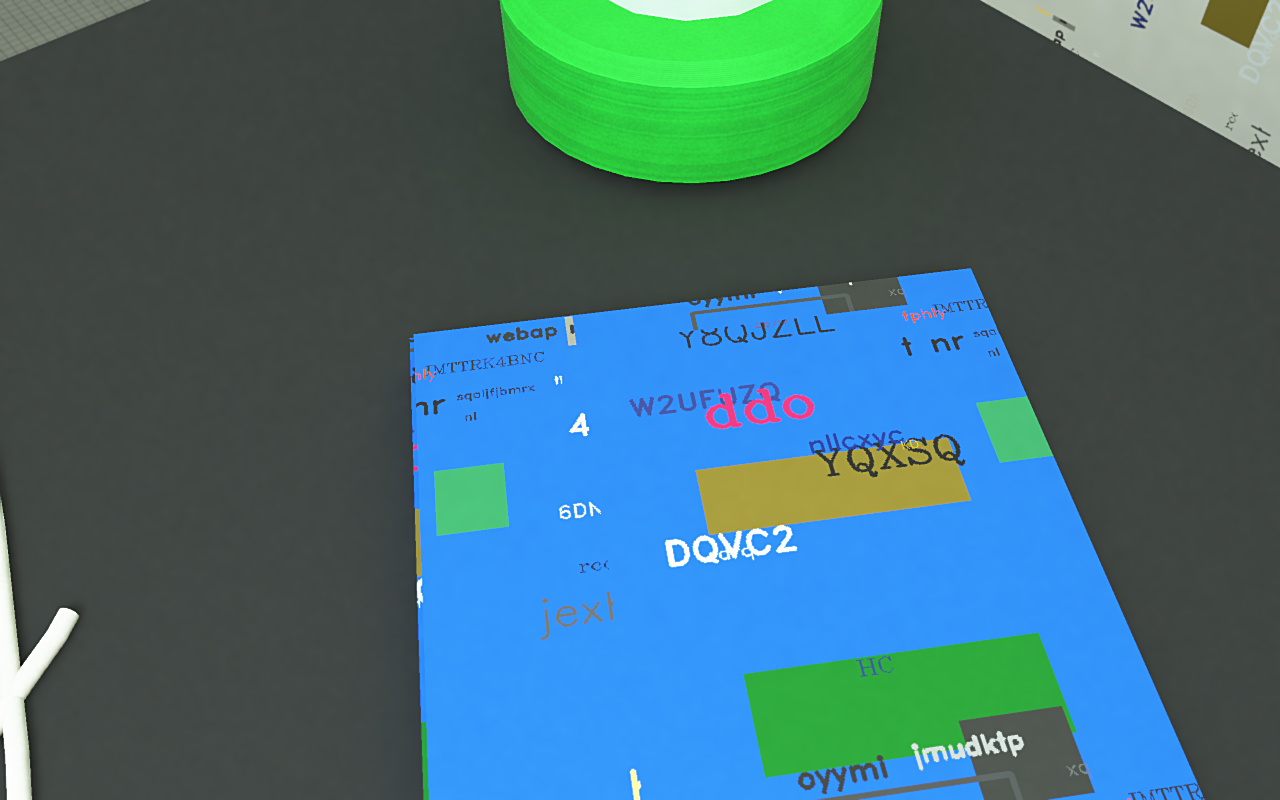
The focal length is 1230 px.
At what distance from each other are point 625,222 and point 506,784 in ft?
0.461

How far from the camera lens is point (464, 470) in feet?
0.756

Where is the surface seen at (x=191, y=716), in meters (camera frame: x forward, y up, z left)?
(0.212, -0.054, 0.077)

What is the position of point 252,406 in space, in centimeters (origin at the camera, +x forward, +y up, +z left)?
(25.5, -0.1, 8.0)

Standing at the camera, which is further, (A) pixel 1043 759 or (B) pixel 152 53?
(B) pixel 152 53

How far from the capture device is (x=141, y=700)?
214 millimetres

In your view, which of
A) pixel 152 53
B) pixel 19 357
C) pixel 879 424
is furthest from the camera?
pixel 152 53

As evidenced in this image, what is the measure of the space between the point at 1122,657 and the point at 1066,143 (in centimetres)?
14.6

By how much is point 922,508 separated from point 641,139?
11.1cm

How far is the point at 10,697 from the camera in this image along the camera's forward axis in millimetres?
211

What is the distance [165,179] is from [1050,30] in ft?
1.396

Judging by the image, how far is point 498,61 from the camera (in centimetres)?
32.8

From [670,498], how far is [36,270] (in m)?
0.162

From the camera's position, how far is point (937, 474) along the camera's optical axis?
227mm

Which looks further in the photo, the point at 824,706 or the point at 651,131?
the point at 651,131

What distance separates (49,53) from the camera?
1.101 feet

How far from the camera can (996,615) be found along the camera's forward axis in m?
0.209

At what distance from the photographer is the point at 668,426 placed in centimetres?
23.6

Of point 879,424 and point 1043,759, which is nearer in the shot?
point 1043,759

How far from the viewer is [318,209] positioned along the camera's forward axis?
293 mm

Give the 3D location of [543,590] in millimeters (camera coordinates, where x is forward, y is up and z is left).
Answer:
(214, -33, 17)

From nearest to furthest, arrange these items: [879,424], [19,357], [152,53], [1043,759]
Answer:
[1043,759] < [879,424] < [19,357] < [152,53]

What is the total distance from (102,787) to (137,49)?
8.35 inches
